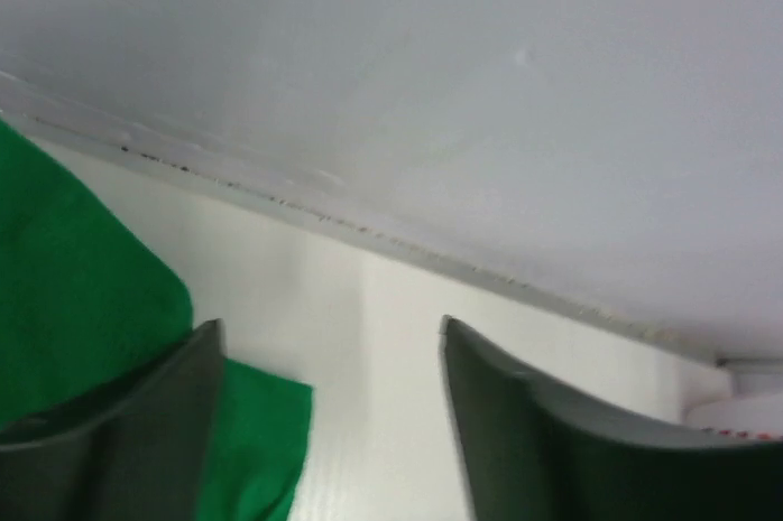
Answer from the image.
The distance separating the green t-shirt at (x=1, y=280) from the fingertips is 9.1cm.
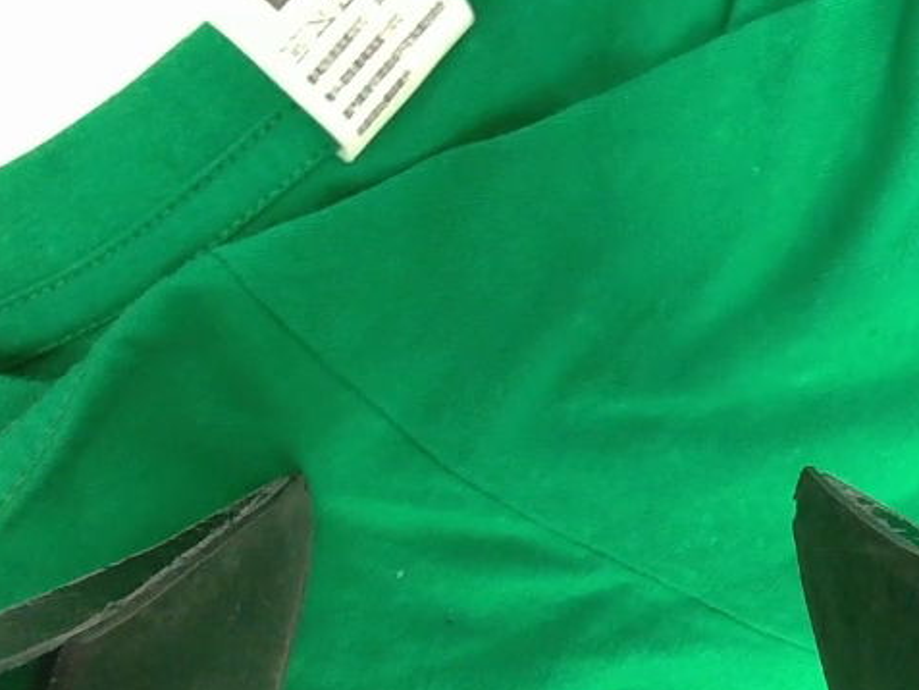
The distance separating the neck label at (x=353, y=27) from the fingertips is 8.3cm.
